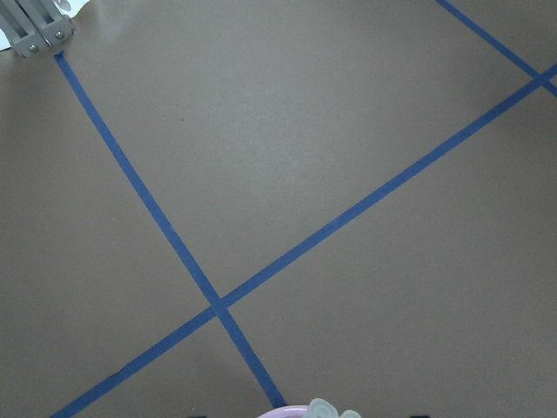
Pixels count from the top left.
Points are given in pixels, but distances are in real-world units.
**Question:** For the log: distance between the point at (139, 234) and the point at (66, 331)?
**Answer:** 102 millimeters.

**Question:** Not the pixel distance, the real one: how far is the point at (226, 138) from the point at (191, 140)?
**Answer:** 36 millimeters.

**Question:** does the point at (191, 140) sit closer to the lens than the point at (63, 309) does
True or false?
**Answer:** False.

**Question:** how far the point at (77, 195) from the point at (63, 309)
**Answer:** 111 millimeters.

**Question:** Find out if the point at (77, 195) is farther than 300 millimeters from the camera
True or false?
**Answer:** True.

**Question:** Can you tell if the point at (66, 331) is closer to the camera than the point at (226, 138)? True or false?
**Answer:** True.

